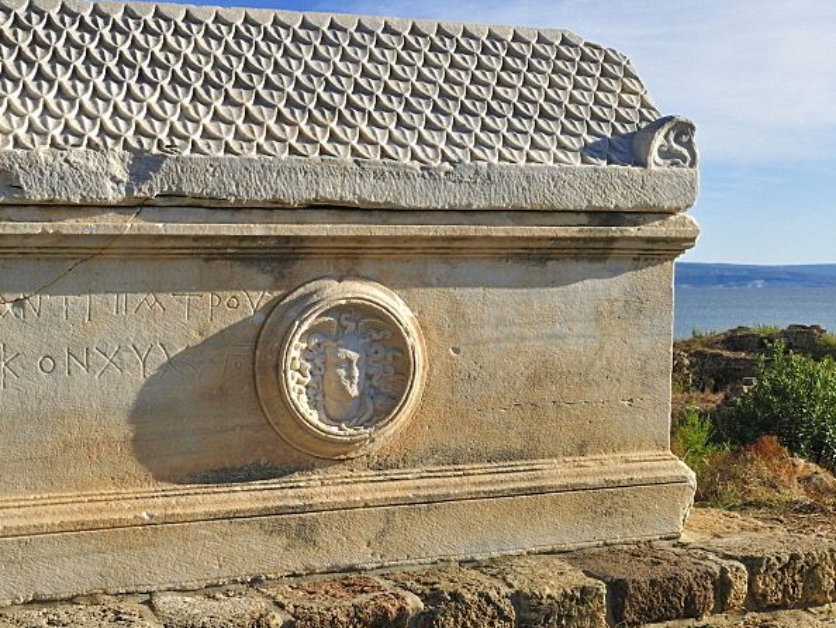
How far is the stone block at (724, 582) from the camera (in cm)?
352.0
